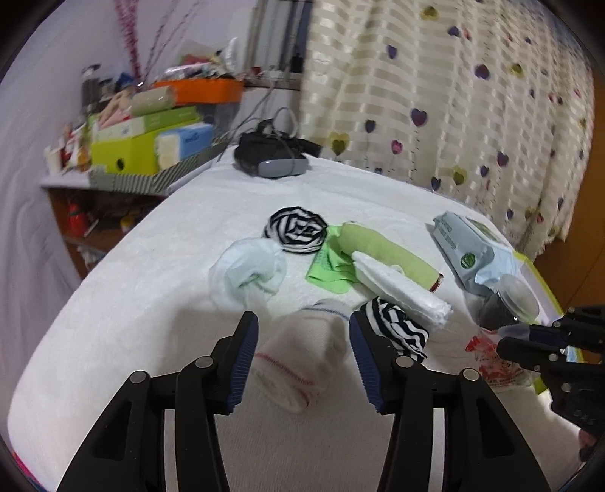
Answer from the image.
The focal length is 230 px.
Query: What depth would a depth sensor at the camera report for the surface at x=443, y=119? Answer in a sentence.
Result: That's 0.543 m.
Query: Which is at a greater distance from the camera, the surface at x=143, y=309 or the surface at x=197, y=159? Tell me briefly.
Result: The surface at x=197, y=159, I'd say.
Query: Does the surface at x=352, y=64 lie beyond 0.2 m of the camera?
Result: Yes
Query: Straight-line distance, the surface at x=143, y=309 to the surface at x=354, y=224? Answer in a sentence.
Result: My estimate is 0.213 m.
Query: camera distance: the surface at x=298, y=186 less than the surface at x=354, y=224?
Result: No
